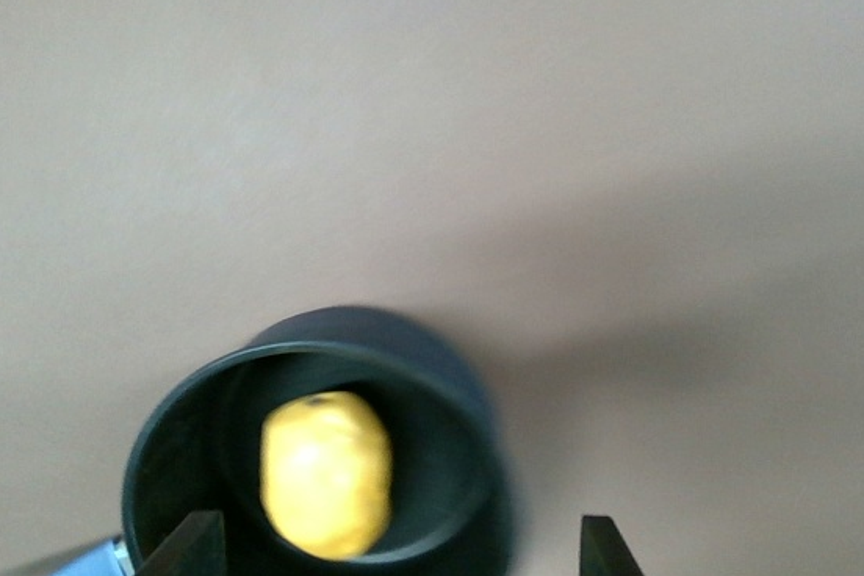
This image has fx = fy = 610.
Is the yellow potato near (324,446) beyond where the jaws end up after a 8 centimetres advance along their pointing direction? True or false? true
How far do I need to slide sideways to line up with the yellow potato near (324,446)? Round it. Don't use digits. five centimetres to the left
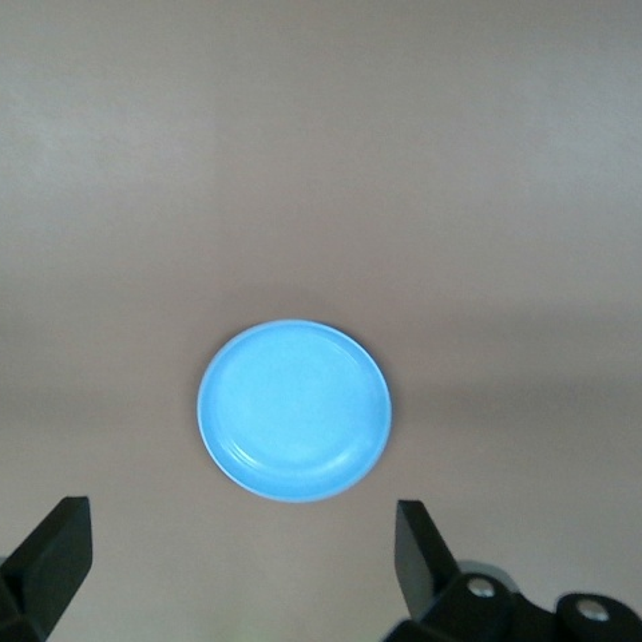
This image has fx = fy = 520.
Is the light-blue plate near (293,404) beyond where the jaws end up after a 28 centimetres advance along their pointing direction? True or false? true
